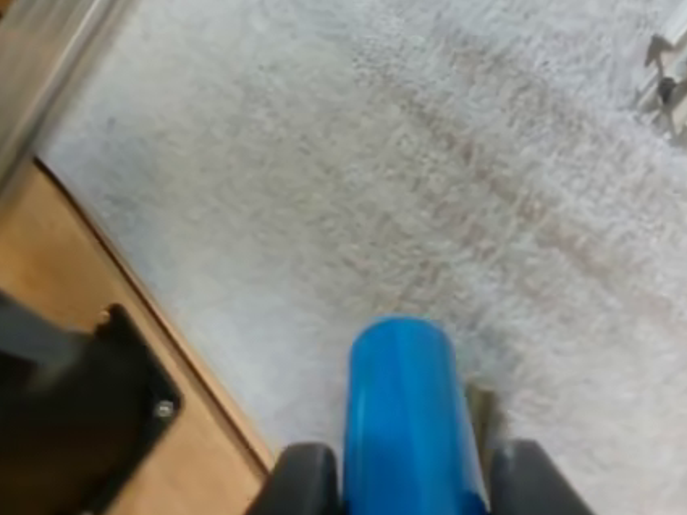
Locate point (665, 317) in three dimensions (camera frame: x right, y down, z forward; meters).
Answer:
(0.109, 0.020, 0.334)

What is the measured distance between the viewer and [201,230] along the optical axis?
19.25 inches

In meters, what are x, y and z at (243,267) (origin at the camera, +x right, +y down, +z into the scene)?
(-0.047, 0.005, 0.466)

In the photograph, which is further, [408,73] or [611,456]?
[408,73]

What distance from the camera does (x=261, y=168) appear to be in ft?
1.55

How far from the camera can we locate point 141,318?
19.93 inches

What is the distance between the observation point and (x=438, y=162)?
1.332 feet

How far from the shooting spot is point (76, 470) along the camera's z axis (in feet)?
1.52

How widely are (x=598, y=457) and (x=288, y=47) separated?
0.25m

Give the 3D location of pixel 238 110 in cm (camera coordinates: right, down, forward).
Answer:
(-5.2, -7.3, 49.0)

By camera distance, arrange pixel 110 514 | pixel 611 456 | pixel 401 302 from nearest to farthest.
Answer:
1. pixel 611 456
2. pixel 401 302
3. pixel 110 514

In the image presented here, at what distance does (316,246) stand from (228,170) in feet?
0.24

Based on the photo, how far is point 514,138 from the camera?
38.5 centimetres

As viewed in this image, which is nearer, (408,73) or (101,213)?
(408,73)

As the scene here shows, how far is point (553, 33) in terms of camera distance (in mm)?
383

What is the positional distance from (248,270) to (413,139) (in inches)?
4.10

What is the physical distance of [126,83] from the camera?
0.55 meters

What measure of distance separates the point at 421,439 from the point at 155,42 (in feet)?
1.52

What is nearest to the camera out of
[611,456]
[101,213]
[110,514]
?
[611,456]

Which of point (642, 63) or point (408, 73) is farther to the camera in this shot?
point (408, 73)

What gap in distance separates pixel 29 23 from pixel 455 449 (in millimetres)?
548

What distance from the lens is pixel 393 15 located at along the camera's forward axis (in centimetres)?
43.7

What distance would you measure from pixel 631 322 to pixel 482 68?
125mm
